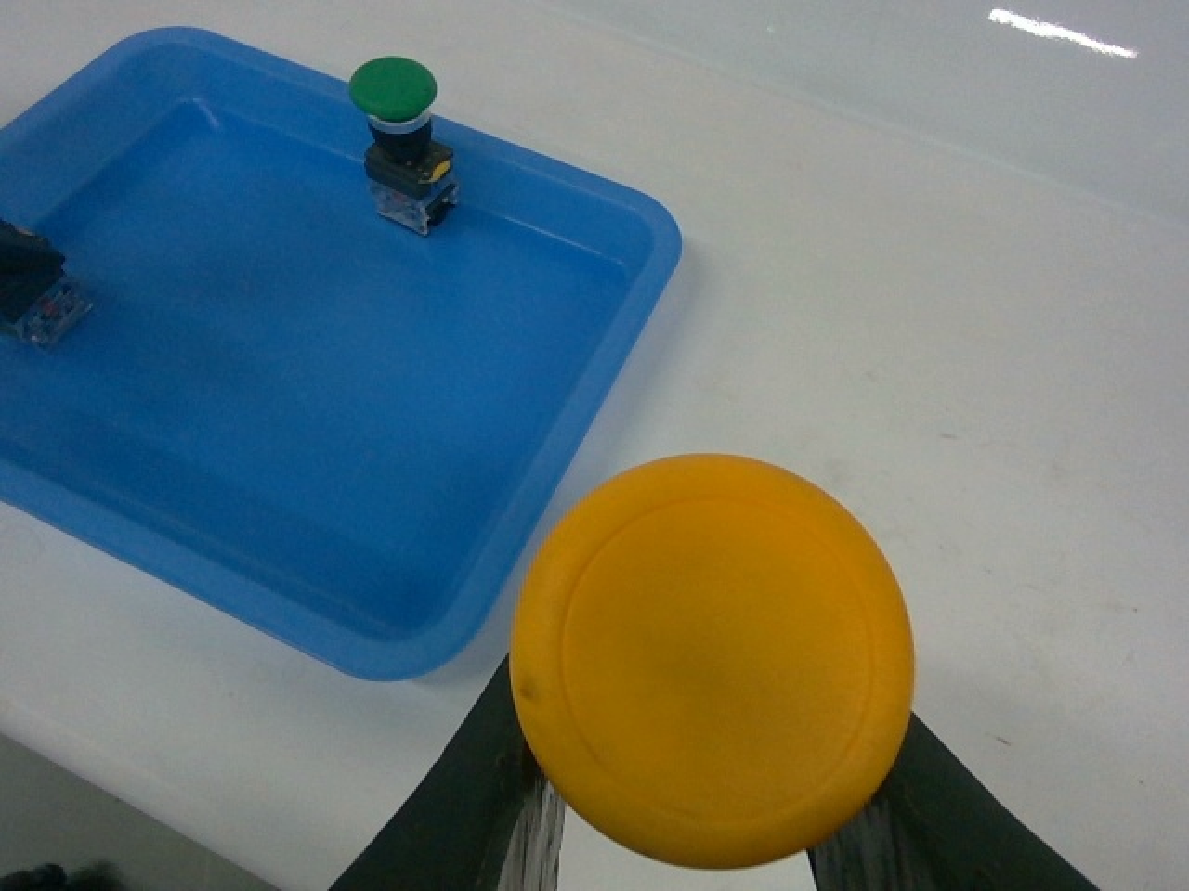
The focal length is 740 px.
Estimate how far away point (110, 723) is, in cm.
27.0
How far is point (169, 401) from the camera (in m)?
0.331
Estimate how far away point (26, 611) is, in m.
0.285
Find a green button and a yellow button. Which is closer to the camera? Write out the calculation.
Green button: pixel (394, 88), depth ≈ 32.5 cm
Yellow button: pixel (712, 639), depth ≈ 6.7 cm
Compare the depths: 6.7 < 32.5
Closer to the camera: yellow button
